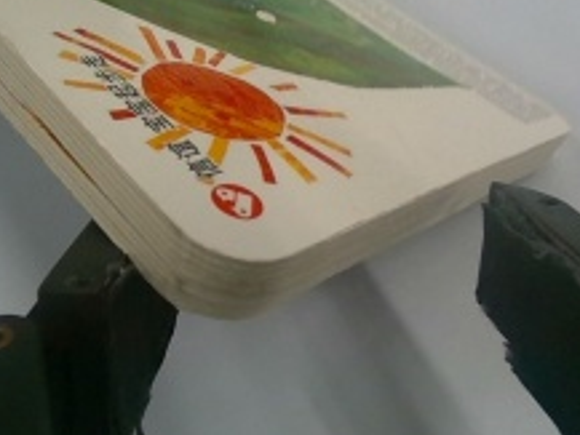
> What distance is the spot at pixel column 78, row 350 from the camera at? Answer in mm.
69 millimetres.
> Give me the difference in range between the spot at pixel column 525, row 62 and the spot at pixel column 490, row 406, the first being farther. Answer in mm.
46 millimetres.
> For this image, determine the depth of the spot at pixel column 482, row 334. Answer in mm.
139 millimetres.
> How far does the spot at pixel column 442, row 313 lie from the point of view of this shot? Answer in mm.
142 millimetres.
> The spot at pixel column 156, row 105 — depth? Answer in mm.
86 millimetres.
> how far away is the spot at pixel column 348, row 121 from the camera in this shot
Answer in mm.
104 millimetres.
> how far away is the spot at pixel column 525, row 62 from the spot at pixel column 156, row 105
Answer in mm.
133 millimetres.
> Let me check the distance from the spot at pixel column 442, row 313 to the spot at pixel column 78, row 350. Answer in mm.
96 millimetres.
